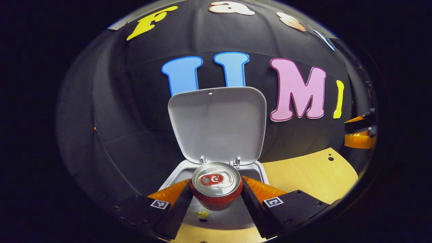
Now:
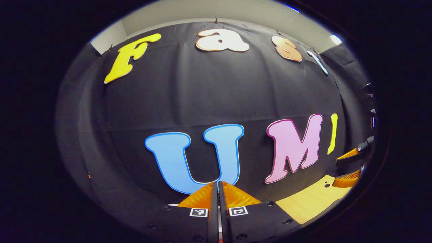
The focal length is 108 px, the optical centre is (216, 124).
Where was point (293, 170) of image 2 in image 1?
[299, 115]
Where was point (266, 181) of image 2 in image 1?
[272, 118]
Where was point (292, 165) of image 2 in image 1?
[298, 107]
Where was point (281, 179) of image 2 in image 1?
[287, 121]
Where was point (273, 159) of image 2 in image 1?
[277, 92]
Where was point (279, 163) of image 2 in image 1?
[284, 98]
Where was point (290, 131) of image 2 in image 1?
[292, 69]
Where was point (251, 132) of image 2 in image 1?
[256, 63]
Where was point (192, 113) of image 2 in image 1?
[206, 45]
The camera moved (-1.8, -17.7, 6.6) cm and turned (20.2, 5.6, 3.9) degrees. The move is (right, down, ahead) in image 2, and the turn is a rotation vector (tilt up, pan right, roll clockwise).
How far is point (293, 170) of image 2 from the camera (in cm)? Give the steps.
In image 1: (299, 115)
Lens distortion: too large to triangulate
Estimated depth: about 37.0 cm
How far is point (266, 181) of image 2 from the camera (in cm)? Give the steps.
In image 1: (272, 118)
Lens distortion: too large to triangulate
Estimated depth: about 36.7 cm
